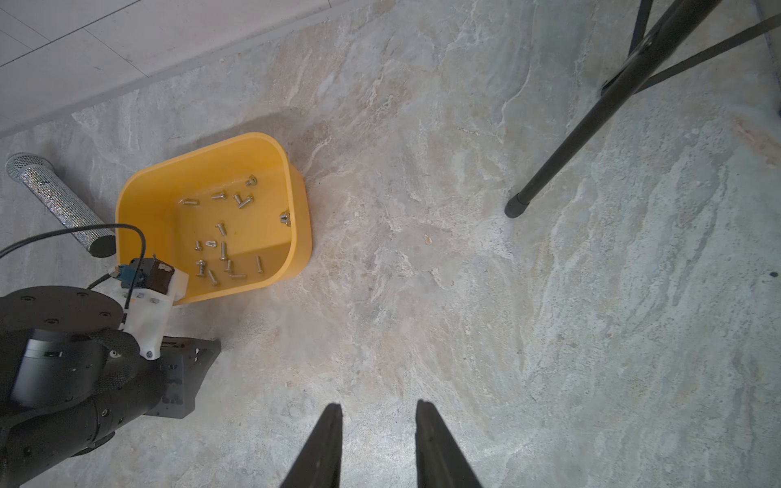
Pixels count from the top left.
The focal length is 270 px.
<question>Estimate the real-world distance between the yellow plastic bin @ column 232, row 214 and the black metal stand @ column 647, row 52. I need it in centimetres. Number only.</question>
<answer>42.5</answer>
